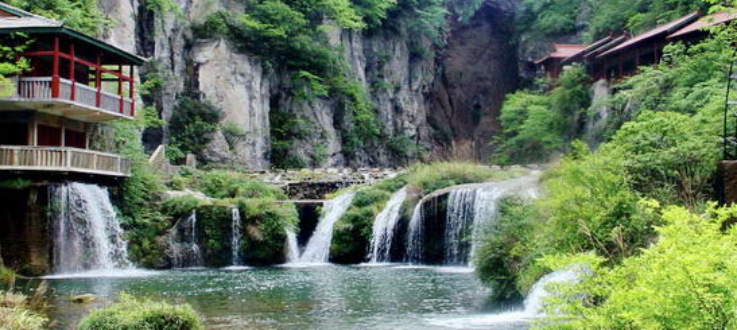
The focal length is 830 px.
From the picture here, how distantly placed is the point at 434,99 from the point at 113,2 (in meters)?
31.2

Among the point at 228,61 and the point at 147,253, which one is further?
the point at 228,61

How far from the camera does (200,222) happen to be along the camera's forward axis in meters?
29.8

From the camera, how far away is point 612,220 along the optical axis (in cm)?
1441

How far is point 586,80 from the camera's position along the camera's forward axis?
146ft

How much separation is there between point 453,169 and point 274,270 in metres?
8.42

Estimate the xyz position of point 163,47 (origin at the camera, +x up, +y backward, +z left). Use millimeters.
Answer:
(5779, -40849, 10088)

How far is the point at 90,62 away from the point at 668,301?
26445 mm

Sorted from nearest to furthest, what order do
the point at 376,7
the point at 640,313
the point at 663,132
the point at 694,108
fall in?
the point at 640,313 < the point at 663,132 < the point at 694,108 < the point at 376,7

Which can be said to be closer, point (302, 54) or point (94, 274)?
point (94, 274)

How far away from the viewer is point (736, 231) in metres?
7.37

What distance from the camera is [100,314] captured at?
12496 millimetres

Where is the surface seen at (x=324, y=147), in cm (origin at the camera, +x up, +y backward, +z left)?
(104, -4896, 263)

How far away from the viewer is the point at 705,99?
887 inches

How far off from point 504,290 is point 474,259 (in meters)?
1.59

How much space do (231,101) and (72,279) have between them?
21570mm

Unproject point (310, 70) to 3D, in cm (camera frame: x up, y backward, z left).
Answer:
(556, -4869, 341)

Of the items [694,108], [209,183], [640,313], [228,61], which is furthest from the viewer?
[228,61]

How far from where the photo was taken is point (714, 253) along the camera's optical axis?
22.4 feet

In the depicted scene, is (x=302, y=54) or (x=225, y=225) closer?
(x=225, y=225)

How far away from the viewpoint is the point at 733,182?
14.1m

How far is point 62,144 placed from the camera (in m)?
28.0

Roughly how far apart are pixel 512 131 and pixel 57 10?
31.1 metres
